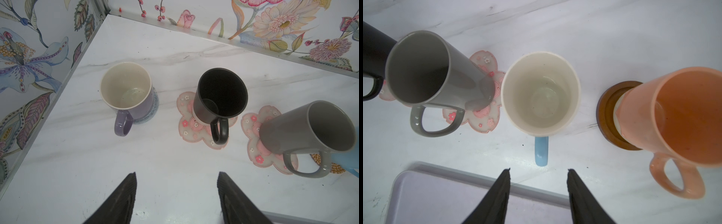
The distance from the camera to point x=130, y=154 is 264 millimetres.
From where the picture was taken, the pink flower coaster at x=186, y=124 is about 294 millimetres away.
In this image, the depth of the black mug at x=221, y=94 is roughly 273 millimetres.
